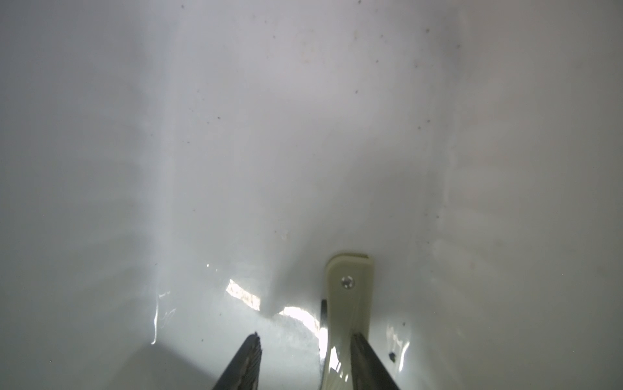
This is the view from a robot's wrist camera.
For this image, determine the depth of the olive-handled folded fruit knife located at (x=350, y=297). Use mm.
It's 102 millimeters away.

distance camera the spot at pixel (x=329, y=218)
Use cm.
Depth: 10.4 centimeters.

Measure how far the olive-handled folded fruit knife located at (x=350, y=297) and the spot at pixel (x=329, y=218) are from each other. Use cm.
Estimated: 3.6 centimeters.

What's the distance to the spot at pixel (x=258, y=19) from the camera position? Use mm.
Maybe 94 millimeters.

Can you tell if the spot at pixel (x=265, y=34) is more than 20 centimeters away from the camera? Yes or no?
no

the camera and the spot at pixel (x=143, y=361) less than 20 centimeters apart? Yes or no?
yes

